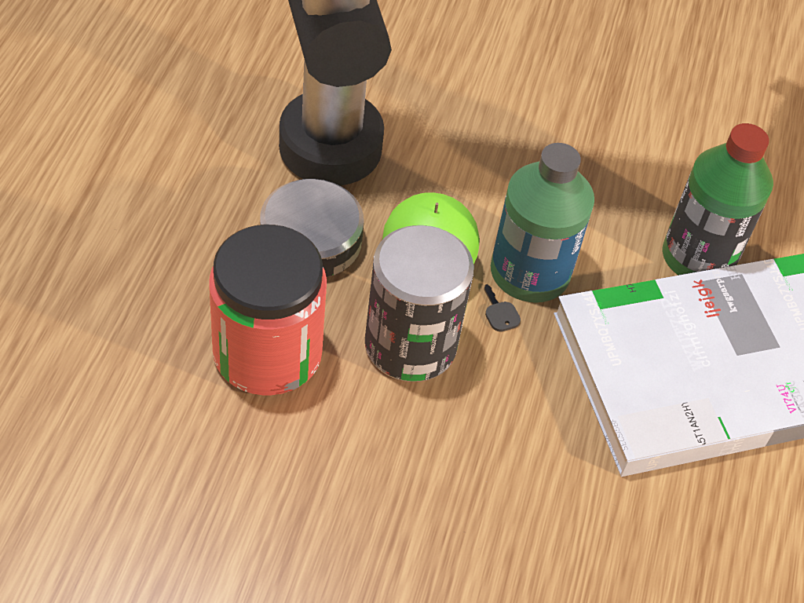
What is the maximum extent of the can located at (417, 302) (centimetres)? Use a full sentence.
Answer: The physical length of the can located at (417, 302) comes to roughly 12.6 cm.
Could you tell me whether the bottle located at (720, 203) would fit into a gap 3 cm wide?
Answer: No
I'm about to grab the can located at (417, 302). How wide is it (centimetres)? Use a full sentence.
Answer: In reality, the can located at (417, 302) is 7.2 cm wide.
